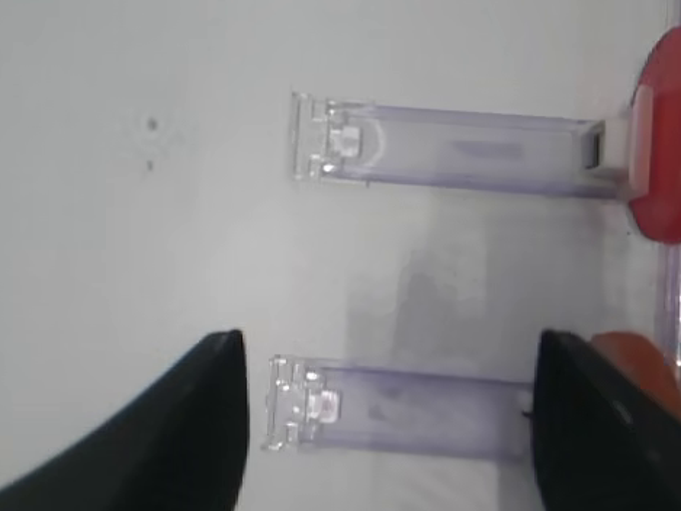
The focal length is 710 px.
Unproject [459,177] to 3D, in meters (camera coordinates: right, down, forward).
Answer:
(0.053, -0.034, 0.311)

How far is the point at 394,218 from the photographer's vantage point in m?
0.31

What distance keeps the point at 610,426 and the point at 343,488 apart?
0.25 metres

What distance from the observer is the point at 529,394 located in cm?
30.9

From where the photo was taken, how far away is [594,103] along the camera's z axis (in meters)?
0.30

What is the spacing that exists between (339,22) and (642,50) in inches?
5.34

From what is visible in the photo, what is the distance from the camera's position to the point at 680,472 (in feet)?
0.25

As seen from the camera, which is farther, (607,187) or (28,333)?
(28,333)

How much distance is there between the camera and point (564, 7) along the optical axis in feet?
1.00

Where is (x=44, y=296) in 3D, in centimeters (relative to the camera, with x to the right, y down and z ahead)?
(-12.9, 1.7, 32.5)

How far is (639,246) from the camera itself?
30.6cm

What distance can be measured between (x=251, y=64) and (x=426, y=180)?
0.307 feet

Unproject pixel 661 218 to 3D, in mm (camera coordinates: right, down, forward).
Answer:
(118, -13, 256)

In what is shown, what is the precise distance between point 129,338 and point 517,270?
0.564 ft

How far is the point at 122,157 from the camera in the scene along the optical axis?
32.1 cm

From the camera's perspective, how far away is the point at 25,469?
32.8 cm

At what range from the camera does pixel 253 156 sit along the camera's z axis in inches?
12.46

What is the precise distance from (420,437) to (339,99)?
5.98 inches
